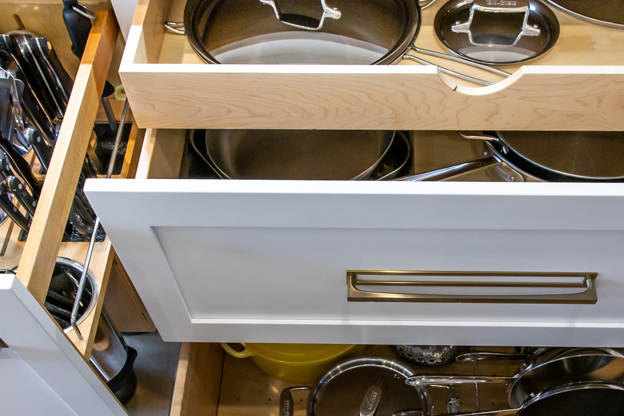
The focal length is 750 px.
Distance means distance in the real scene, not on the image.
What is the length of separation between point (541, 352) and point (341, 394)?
0.31 metres

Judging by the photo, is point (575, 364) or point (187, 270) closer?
point (187, 270)

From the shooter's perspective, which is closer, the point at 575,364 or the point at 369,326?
the point at 369,326

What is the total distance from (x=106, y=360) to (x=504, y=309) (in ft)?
1.85

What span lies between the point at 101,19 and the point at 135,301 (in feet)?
1.55

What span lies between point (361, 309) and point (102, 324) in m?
0.40

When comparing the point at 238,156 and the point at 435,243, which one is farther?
the point at 238,156

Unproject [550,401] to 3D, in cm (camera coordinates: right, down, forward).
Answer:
(32, 26, 102)

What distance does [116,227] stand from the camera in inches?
27.7

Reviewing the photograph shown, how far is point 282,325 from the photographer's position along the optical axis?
0.91 meters

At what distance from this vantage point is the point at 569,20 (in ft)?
2.69

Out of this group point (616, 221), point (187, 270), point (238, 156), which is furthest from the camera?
point (238, 156)

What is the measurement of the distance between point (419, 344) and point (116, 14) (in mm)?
539

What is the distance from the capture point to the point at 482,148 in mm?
961

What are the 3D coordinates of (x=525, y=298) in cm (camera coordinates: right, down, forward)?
(23, 10, 81)

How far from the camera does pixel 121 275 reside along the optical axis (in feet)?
3.71

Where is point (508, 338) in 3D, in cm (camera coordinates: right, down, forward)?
(24, 16, 91)

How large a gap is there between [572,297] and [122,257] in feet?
1.52

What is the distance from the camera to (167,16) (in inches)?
32.9

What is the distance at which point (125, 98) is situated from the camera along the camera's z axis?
0.99m

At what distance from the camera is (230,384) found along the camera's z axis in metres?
1.20

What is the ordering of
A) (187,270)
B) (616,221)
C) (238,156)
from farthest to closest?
1. (238,156)
2. (187,270)
3. (616,221)

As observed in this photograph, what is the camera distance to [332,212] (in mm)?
663
